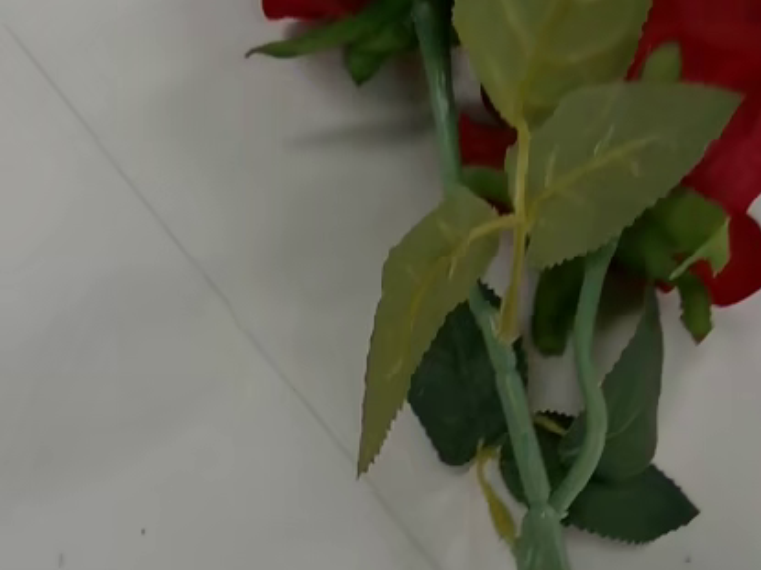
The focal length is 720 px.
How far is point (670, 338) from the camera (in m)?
0.22
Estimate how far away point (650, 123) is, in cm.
14.5
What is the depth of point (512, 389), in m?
0.16
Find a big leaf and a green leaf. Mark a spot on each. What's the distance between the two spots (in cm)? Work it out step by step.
Big leaf: pixel (596, 164), depth: about 14.6 cm
Green leaf: pixel (532, 26), depth: about 14.7 cm
Offset in the image plane: about 3.1 cm
Depth offset = 14.7 - 14.6 = 0.1 cm
Distance = sqrt(offset in the image plane^2 + depth offset^2) = sqrt(3.1^2 + 0.1^2) = 3.1 cm
